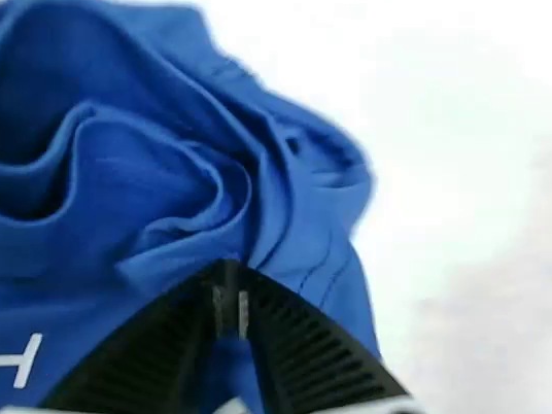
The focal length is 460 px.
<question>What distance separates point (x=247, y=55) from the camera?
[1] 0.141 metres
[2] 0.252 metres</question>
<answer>1</answer>
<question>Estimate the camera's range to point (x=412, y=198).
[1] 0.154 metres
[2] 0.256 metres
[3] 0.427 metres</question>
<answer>1</answer>
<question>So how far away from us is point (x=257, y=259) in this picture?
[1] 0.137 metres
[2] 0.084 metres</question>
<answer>1</answer>
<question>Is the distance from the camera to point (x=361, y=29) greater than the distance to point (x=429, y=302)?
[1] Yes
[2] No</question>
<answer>2</answer>
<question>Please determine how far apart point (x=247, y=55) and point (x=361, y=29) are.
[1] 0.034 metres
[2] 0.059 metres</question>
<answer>1</answer>
